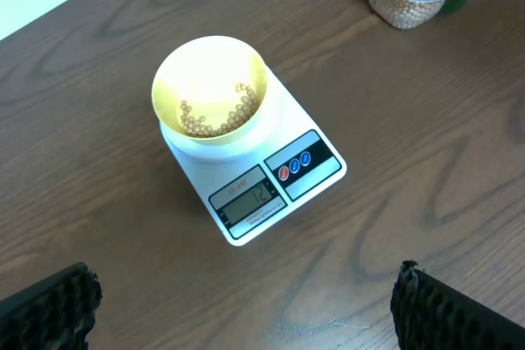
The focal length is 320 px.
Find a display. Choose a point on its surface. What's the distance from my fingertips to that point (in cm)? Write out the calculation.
Where the fingertips would meet: pixel (245, 287), depth ≈ 9.5 cm
Display: pixel (256, 197), depth ≈ 34.1 cm
Ahead = object depth − fingertip depth = 34.1 − 9.5 = 24.6 cm
Right of the fingertips ≈ 0.9 cm
Down from the fingertips ≈ -1.0 cm
Straight-line distance = √(ahead² + right² + down²) = √(24.6² + 0.9² + (-1.0)²) = 24.6 cm
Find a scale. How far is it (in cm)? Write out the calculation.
Pixel: (256, 176)
Edges: (194, 189), (308, 114)
Span in the image = √((308 − 194)² + (189 − 114)²) = 136 px
Physical span ≈ 15.2 cm
Distance = focal length × physical span / span in the image = 320 × 15.2 / 136 = 35.8 cm
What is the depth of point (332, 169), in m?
0.341
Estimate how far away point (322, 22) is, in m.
0.425
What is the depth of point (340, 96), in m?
0.386
